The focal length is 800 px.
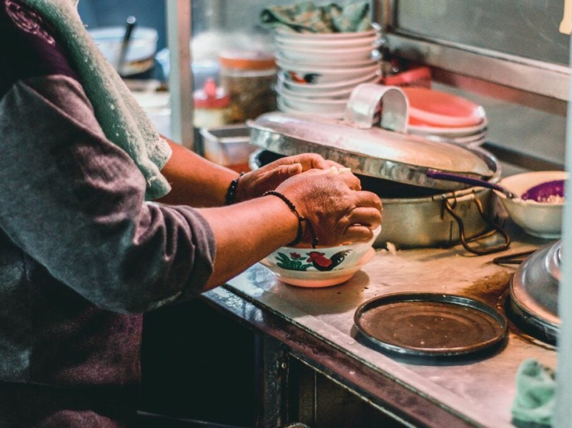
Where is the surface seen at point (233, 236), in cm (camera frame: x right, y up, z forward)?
(-9, -4, 132)

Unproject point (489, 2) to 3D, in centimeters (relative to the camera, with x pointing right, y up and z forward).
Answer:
(63, 65, 246)

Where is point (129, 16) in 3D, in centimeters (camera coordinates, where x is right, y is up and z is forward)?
(-107, 134, 543)

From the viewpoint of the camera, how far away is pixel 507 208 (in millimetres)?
1896

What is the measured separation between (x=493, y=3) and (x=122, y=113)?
155cm

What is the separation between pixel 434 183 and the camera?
5.77ft

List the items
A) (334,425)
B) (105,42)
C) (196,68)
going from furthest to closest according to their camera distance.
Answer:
(105,42), (196,68), (334,425)

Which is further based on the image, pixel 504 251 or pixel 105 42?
pixel 105 42

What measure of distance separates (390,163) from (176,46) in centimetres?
105

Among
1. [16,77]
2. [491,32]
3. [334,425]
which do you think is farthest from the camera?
[491,32]

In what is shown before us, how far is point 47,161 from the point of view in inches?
43.2

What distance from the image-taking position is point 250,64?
9.21 ft

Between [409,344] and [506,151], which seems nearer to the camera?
[409,344]

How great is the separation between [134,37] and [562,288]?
334cm

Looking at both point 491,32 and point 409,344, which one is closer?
point 409,344

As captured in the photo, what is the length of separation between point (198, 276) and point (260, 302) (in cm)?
36

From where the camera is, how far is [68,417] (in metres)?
1.40

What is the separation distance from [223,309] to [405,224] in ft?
1.56

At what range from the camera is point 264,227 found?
4.53 ft

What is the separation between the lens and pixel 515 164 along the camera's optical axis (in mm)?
2545

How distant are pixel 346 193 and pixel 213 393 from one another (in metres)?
0.97

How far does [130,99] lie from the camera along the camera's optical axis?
4.79 ft

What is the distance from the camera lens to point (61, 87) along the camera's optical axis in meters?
1.14
